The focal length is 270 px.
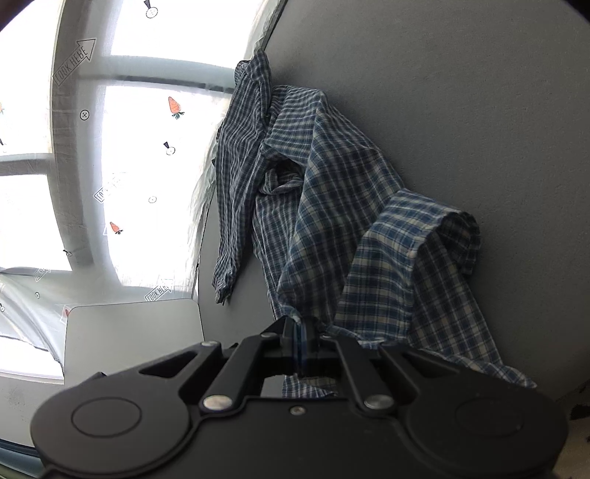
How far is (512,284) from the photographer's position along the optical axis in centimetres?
12.0

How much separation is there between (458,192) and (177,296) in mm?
1010

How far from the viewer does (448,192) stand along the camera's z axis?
0.16 metres

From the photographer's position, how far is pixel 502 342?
120 mm

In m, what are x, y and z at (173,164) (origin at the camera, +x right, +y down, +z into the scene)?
(-0.346, -0.246, 0.666)

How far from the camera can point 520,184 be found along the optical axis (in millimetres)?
113

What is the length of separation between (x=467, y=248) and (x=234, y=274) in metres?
0.44

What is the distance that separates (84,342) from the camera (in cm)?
69.9

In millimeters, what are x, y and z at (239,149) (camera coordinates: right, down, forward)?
(-89, -154, 374)

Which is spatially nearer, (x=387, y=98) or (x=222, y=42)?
(x=387, y=98)

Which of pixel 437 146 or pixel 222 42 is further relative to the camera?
pixel 222 42

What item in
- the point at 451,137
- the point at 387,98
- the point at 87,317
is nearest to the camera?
the point at 451,137

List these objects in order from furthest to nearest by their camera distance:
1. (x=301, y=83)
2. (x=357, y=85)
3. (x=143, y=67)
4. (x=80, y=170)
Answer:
(x=80, y=170)
(x=143, y=67)
(x=301, y=83)
(x=357, y=85)

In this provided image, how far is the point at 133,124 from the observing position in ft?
1.70

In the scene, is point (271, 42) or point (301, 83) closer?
point (301, 83)

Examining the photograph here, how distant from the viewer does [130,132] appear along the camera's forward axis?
0.53 metres

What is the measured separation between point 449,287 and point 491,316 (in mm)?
33

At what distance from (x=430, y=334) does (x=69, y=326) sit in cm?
110.6

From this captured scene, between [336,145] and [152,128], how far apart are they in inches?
22.85

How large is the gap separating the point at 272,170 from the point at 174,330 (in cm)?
76.9

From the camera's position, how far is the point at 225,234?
0.55m

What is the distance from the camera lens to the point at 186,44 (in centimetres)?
41.5

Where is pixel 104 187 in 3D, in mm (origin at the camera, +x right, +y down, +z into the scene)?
(-550, -189, 607)
